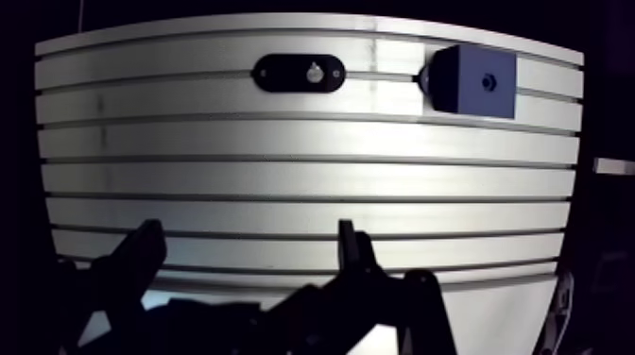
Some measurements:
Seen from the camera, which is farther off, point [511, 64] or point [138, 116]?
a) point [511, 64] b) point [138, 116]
b
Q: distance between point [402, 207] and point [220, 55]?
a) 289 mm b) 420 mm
a
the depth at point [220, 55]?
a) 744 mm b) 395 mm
b
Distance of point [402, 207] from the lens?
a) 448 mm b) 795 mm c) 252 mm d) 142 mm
a
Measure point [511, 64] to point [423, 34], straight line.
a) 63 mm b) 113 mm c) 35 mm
b
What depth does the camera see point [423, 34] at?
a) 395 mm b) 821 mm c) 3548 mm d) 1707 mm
a
